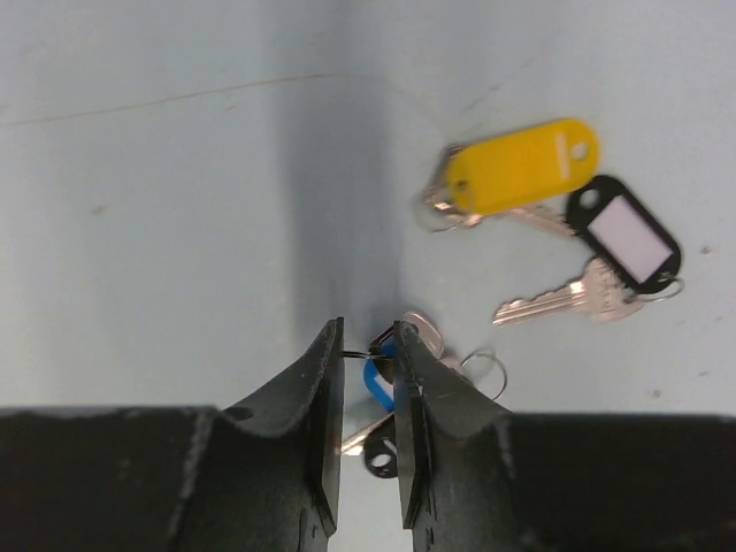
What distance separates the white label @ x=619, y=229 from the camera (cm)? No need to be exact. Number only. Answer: 15
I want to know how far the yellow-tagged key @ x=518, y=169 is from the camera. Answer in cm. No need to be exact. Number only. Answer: 14
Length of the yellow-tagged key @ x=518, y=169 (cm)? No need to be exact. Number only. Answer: 5
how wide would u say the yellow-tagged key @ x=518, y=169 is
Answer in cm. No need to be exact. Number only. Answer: 2
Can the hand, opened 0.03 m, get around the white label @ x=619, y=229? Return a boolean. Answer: true
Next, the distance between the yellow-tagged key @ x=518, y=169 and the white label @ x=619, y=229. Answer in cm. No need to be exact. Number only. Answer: 4
